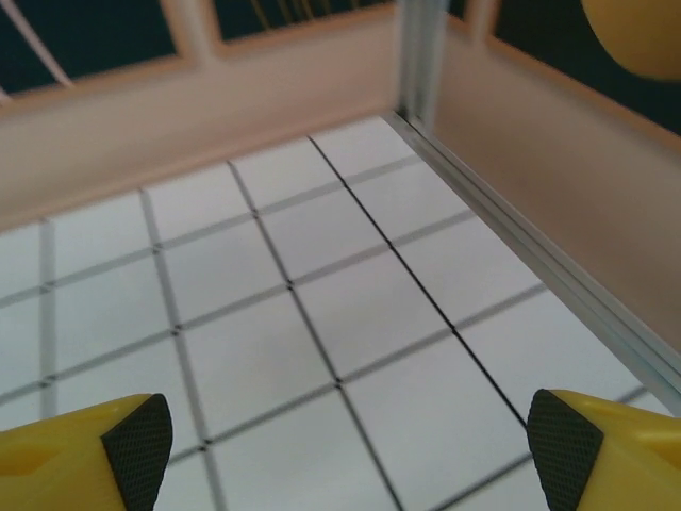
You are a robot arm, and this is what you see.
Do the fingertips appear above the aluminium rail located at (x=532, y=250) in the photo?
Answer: No.
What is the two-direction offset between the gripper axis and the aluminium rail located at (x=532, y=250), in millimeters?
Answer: In the gripper frame, pointing the fingers straight at the aluminium rail located at (x=532, y=250) calls for a shift of 171 millimeters right and 89 millimeters down.
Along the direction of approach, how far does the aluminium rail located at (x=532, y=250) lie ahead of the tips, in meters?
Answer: Depth-wise, along the approach, the aluminium rail located at (x=532, y=250) lies in front of the fingers by 0.275 meters.
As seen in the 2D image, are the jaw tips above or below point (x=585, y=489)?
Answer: The jaw tips appear above point (x=585, y=489) in the 2D image.
